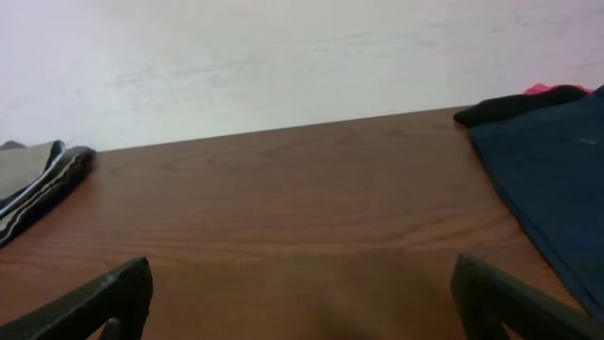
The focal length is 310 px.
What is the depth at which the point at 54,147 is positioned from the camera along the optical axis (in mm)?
533

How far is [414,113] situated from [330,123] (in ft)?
0.520

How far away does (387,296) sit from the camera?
266 millimetres

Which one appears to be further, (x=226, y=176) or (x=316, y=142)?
(x=316, y=142)

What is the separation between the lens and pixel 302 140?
1.830 feet

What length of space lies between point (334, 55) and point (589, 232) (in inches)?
16.06

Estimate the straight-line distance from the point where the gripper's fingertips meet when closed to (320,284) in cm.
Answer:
20.8

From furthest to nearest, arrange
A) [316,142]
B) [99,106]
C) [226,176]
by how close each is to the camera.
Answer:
[99,106] > [316,142] > [226,176]

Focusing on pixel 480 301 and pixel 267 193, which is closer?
pixel 480 301

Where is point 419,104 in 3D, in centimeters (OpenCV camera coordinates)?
(22.3, -11.9, 56.7)

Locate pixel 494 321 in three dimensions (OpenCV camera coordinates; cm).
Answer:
(5.2, 4.1, 8.1)

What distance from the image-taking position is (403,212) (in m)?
0.352

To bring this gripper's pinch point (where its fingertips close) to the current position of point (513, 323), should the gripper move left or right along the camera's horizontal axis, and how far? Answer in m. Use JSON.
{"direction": "right", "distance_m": 0.049}

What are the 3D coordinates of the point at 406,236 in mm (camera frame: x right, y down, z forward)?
(112, 71, 320)

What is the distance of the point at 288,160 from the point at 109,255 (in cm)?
27.9

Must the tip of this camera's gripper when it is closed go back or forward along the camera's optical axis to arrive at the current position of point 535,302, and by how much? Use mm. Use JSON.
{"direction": "back", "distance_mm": 31}

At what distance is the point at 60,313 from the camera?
62mm

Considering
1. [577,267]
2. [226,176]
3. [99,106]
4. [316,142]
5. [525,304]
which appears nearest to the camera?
[525,304]

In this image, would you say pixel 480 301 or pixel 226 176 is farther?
pixel 226 176

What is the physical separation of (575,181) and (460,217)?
0.121 m

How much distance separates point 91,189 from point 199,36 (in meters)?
0.330

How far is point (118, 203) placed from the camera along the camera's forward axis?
479mm

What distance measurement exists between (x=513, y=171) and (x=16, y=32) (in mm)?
840

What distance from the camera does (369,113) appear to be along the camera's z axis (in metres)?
0.573

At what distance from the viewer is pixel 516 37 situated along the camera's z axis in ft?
1.664

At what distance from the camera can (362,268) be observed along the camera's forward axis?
0.967ft

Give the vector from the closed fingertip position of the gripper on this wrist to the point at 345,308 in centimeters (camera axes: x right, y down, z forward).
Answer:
(4.0, 8.5, 16.8)
